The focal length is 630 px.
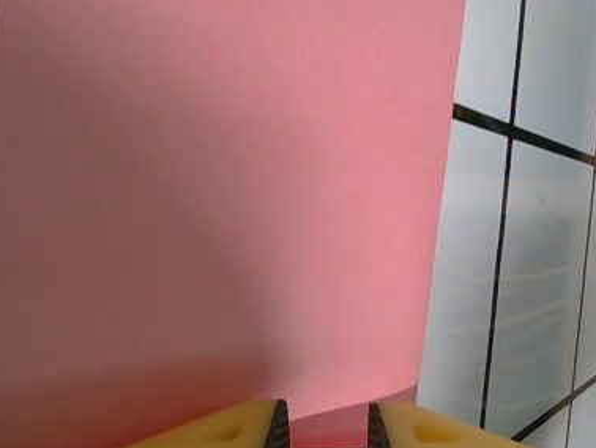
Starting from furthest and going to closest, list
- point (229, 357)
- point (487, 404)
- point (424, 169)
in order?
point (487, 404) → point (424, 169) → point (229, 357)

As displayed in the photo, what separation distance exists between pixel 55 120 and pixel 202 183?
0.024 meters

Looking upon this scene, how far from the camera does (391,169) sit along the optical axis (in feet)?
0.419

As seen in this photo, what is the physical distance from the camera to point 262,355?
0.338ft

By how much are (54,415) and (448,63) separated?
0.110 metres

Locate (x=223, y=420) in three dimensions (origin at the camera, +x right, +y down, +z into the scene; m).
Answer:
(-0.010, 0.026, 0.084)

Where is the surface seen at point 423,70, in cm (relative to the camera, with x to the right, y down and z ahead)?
(2.7, -3.3, 13.4)

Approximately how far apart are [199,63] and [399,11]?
2.15 inches

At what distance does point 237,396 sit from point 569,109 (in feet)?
0.582

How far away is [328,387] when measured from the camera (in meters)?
0.118

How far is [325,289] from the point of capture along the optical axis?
0.114 meters

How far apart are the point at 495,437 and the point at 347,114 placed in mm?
61

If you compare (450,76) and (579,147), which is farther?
(579,147)

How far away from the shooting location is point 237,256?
9.6cm

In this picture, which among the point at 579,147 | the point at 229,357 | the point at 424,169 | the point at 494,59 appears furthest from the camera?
the point at 579,147

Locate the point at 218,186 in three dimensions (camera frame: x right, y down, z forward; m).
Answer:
(-0.012, -0.005, 0.092)

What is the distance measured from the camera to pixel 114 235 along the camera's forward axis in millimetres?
79

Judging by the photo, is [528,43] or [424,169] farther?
[528,43]

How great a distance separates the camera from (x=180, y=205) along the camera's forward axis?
0.087 metres

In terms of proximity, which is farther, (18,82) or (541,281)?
(541,281)

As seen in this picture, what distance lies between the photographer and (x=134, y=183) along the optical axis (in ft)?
0.264

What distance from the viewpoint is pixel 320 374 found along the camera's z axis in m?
0.116

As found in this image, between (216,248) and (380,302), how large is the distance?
0.048m
